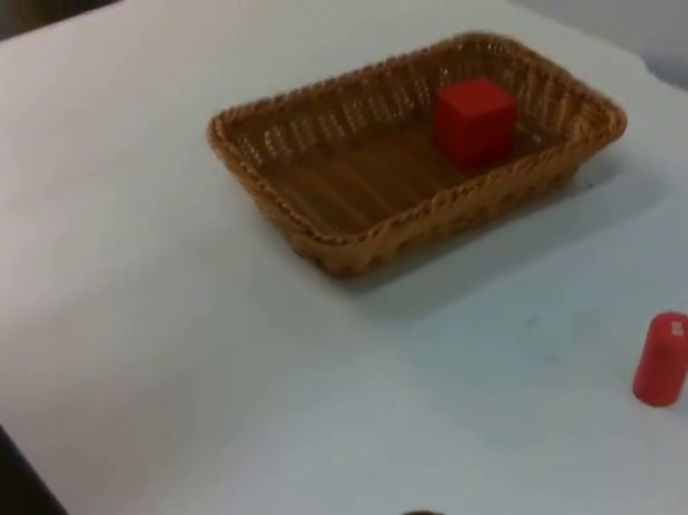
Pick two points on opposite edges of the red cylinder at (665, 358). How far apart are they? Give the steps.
True size ≈ 6.4 cm
Edge pixels: (650, 405), (681, 313)
Size in pixels = √((681 - 650)² + (405 - 313)²) = 97 px
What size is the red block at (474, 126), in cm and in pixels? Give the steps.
True size ≈ 7.1 cm
Edge pixels: (474, 80), (474, 167)
Size in pixels = 167 - 80 = 87 px
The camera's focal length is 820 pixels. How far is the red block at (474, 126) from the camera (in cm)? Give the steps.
Distance = focal length × true size / size in pixels = 820 × 7.1 / 87 = 66.9 cm
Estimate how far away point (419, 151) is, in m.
0.704
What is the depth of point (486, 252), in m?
0.632
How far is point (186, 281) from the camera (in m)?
0.607
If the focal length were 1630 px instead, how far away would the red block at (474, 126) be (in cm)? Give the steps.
Distance = focal length × true size / size in pixels = 1630 × 7.1 / 87 = 133.0 cm
